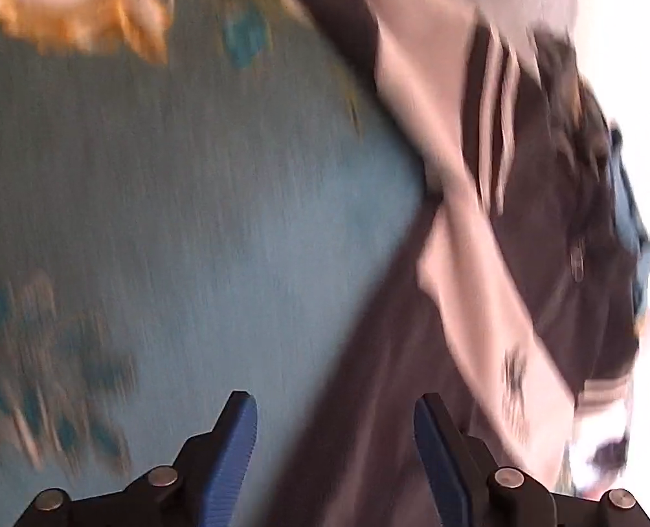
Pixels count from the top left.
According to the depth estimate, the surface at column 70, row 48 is 12.4 cm from the camera.
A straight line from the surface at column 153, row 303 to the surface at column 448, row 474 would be 11.8 cm long.
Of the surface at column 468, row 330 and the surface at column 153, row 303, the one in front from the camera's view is the surface at column 153, row 303.
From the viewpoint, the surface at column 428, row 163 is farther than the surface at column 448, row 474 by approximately 21.1 cm.
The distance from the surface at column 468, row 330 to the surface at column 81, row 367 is 25.7 cm.
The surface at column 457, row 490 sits 7.1 cm from the camera.
